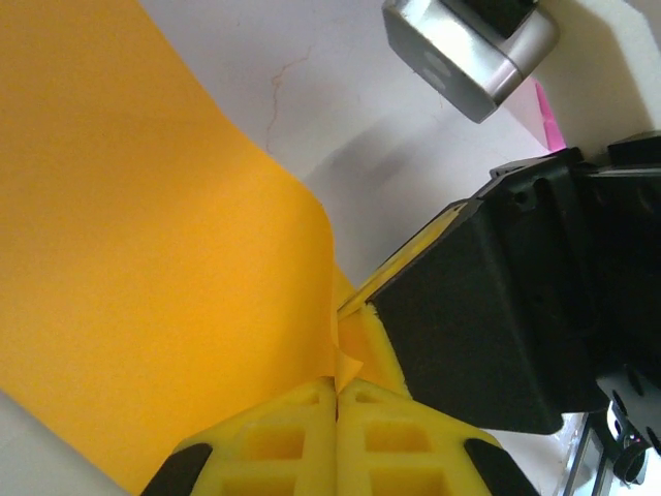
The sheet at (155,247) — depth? 4.8 inches
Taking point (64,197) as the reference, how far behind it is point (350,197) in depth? 2.4 inches
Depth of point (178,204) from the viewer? 5.1 inches
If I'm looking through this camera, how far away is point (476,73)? 3.8 inches
